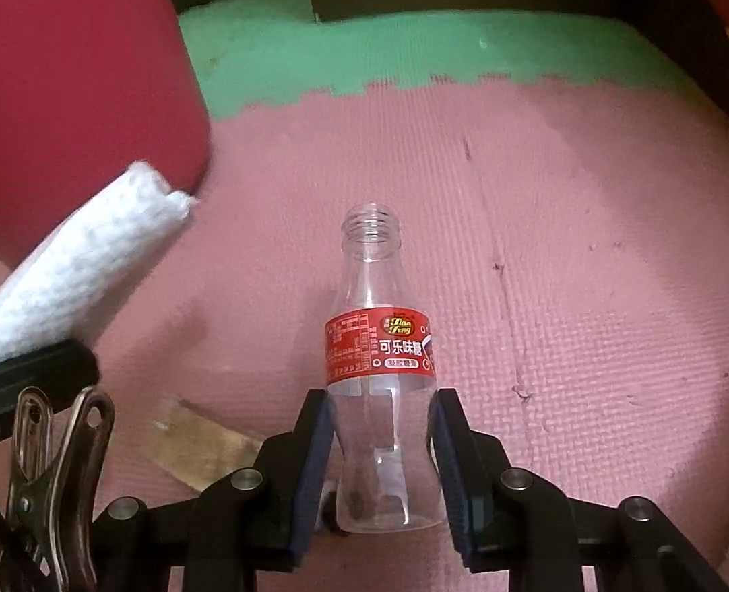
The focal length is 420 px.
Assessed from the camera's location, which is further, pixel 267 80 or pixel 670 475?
pixel 267 80

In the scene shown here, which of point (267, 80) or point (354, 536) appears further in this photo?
point (267, 80)

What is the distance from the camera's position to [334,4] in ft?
1.38

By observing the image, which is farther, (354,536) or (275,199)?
(275,199)

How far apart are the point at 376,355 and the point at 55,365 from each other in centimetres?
8.8

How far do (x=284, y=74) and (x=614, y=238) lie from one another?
13.43 inches

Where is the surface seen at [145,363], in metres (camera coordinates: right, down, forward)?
(-0.127, 0.039, 0.215)

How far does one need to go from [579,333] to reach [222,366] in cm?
18.3

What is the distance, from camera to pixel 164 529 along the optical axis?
2.64 inches

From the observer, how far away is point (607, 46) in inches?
13.67

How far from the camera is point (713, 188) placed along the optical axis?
0.720 feet

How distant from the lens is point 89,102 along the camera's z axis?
16.1 centimetres

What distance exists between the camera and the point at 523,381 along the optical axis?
178 mm

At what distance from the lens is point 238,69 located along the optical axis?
0.41 metres

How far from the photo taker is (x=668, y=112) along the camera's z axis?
0.891 ft

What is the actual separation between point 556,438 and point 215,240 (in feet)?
0.74

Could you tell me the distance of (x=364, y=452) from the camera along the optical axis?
4.17 inches

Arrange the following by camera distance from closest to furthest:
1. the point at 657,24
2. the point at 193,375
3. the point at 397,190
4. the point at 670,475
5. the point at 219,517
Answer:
the point at 219,517 < the point at 670,475 < the point at 193,375 < the point at 397,190 < the point at 657,24

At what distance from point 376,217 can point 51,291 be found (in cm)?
11.1

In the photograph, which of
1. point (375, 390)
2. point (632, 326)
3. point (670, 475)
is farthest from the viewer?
point (632, 326)

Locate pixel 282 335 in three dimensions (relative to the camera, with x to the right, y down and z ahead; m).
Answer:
(-0.042, 0.020, 0.211)

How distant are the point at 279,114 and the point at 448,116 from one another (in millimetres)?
143

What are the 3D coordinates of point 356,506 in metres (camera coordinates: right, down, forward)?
(-0.003, 0.061, 0.109)
